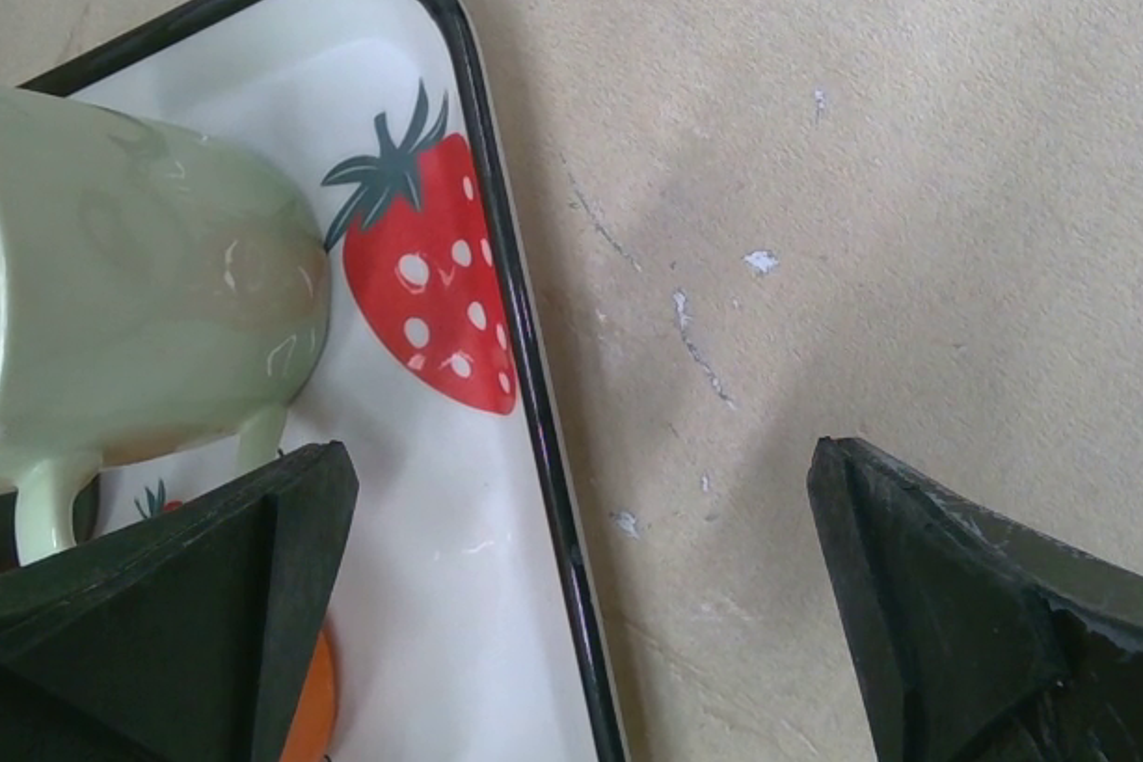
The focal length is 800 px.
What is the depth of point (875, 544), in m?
0.12
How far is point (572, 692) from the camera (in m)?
0.20
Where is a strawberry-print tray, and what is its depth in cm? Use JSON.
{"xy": [315, 64], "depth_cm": 21.8}
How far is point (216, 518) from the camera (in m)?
0.10
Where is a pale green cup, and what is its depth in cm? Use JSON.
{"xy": [79, 289], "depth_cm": 14.8}
